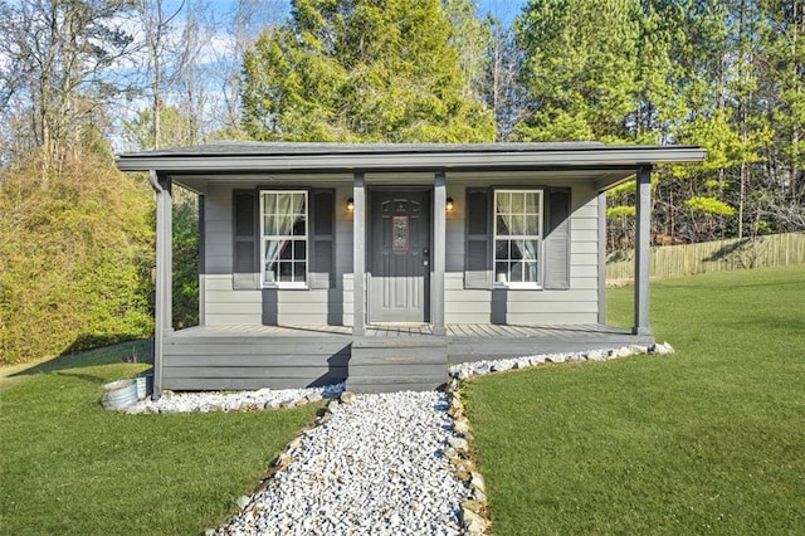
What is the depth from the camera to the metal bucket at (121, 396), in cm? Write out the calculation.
Edge pixels: (100, 399), (137, 399)
Physical span across the view ~ 36.3 cm
Apparent span = 137 - 100 = 37 px
Focal length ~ 490 px
Distance = focal length * physical span / apparent span = 490 * 36.3 / 37 = 480.7 cm
